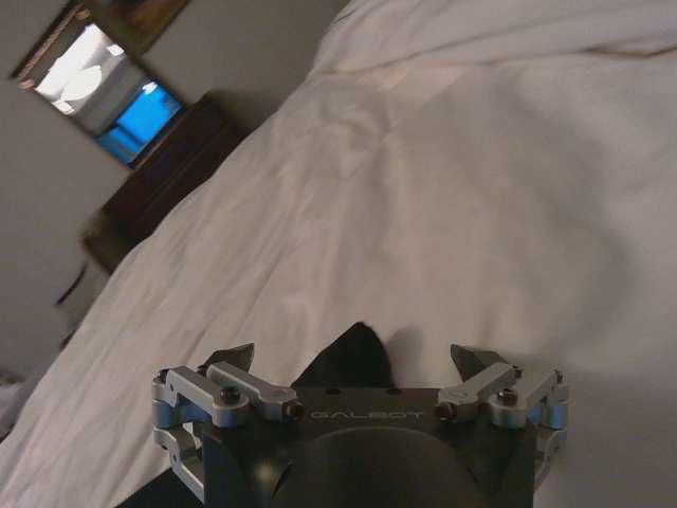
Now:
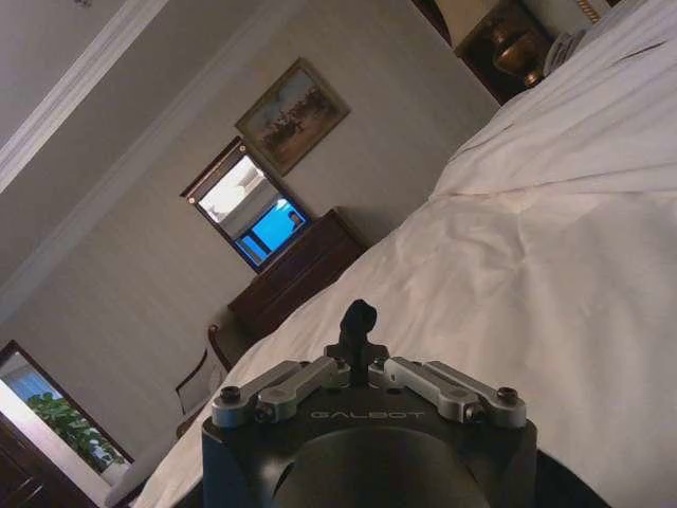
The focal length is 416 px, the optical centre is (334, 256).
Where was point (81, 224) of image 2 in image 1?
out of view
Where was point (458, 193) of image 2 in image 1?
[334, 70]
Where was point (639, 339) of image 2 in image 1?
[477, 210]
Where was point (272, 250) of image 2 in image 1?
[144, 143]
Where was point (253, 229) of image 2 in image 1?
[119, 120]
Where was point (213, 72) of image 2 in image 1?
out of view
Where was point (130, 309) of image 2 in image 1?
out of view
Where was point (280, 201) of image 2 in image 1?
[148, 86]
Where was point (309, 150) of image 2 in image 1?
[172, 21]
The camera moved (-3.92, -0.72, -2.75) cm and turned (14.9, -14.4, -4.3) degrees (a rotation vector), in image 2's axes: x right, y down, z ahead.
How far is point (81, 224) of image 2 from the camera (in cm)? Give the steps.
Same point in image 1: out of view, so can't triangulate
Estimated depth ~ 366.6 cm
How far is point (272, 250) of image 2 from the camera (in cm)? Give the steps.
Same point in image 1: (144, 143)
Lens distortion: small
With the camera's turn undone = (144, 143) rotated by (-14.9, 14.4, 4.3) degrees = (268, 250)
Disparity in x = 268 - 272 = -4 px, too small to triangulate
Estimated depth ~ 363.1 cm
